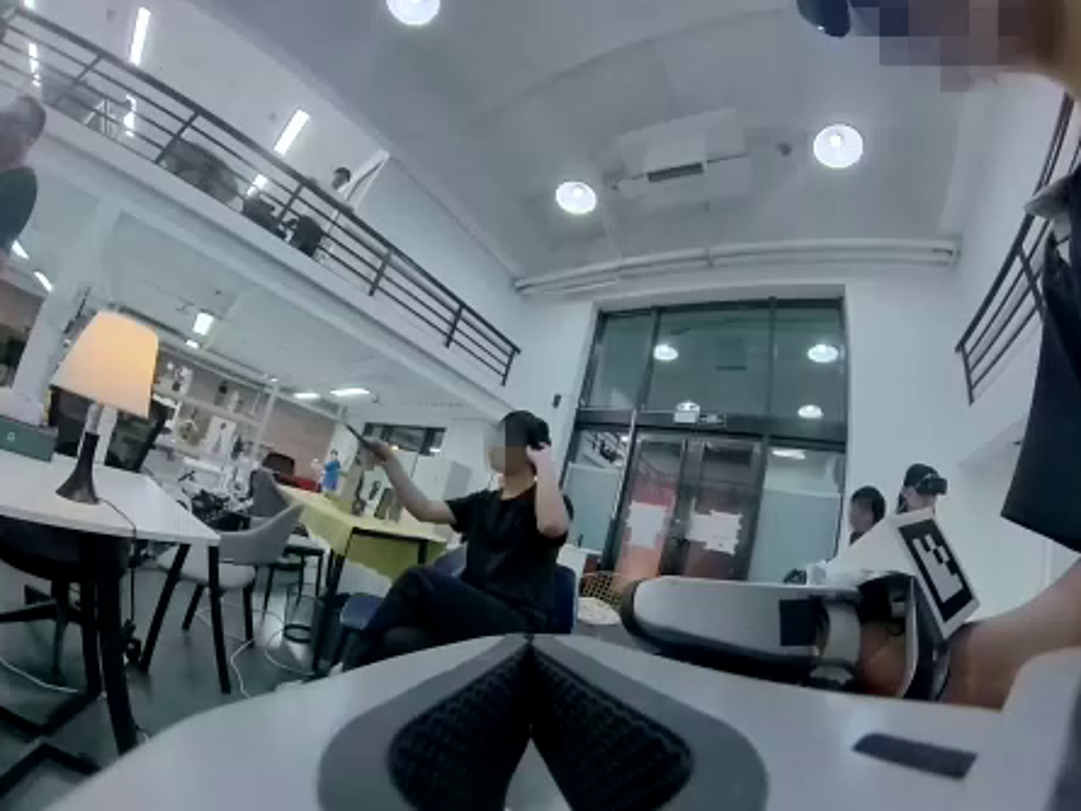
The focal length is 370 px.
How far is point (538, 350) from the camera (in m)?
5.66
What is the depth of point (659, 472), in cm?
440.0
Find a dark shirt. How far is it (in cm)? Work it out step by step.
Position in the image: (511, 562)
Opposite edges: (464, 569), (557, 553)
Span in pixels = √((557 - 464)² + (569 - 553)²) = 94 px
True span ≈ 34.2 cm
Depth = focal length × true span / span in pixels = 370 × 34.2 / 94 = 134.6 cm
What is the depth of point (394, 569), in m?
2.01
